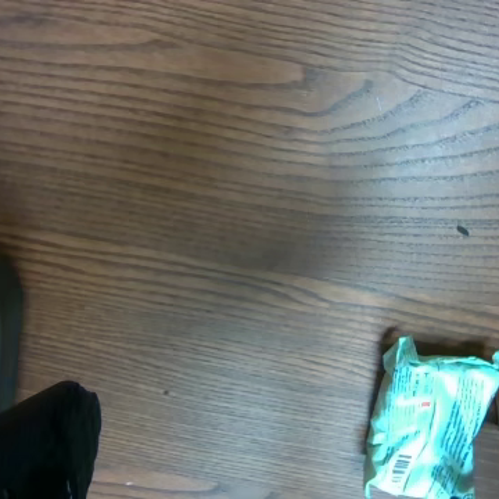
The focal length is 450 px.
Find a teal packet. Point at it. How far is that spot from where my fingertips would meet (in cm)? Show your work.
Where the fingertips would meet: at (303, 410), depth ~ 9.5 cm
Teal packet: at (437, 388), depth ~ 26.8 cm
Forward = object depth - fingertip depth = 26.8 - 9.5 = 17.3 cm
Right of the fingertips ~ 7.8 cm
Down from the fingertips ~ 4.8 cm
Distance = sqrt(forward**2 + right**2 + down**2) = sqrt(17.3**2 + 7.8**2 + 4.8**2) = 19.6 cm
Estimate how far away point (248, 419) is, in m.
0.306
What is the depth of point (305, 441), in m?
0.310
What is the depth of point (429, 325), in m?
0.288
